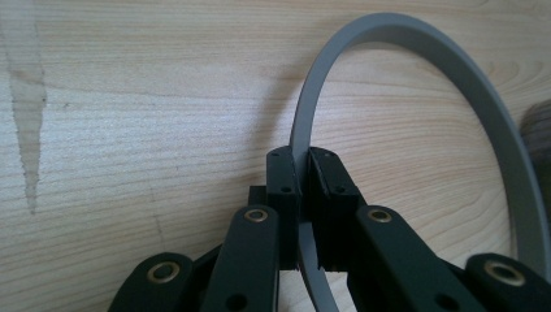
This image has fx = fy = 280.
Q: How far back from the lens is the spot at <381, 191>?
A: Estimated at 6.1in.
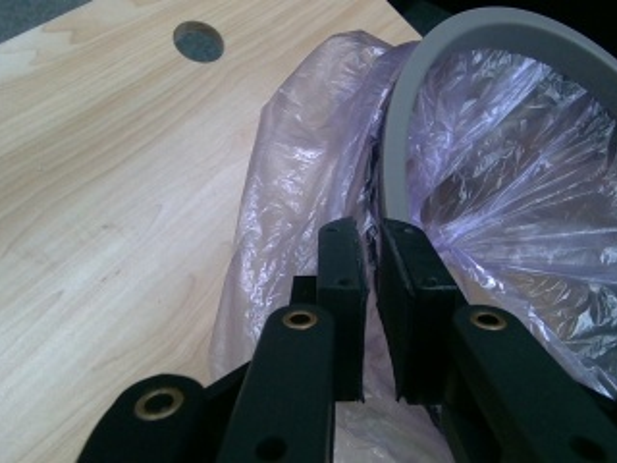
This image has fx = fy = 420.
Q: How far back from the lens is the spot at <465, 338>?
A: Estimated at 2.6in.
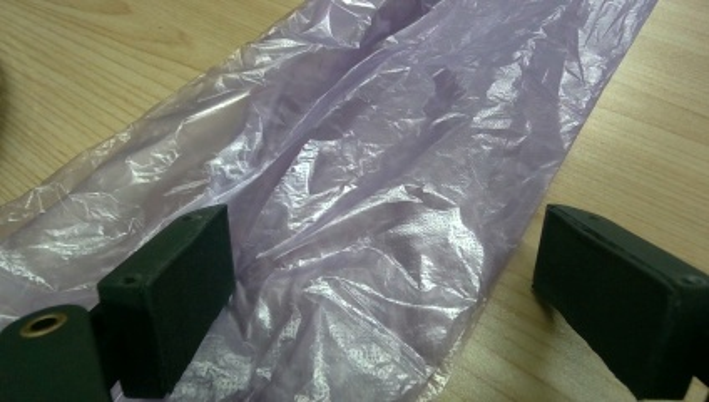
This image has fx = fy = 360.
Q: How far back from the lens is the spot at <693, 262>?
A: Estimated at 3.9in.
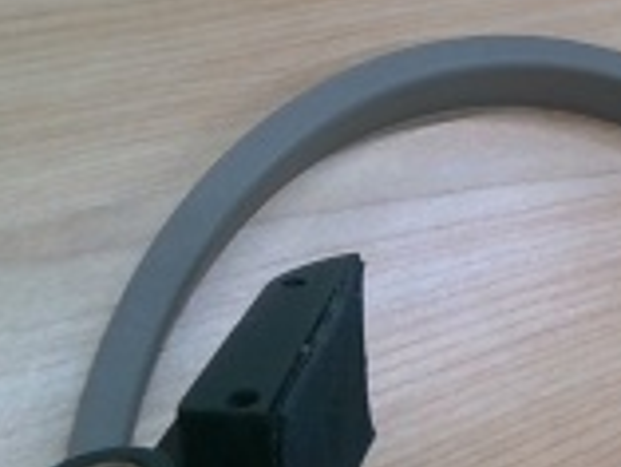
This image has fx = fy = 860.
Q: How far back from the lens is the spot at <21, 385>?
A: Estimated at 5.6in.
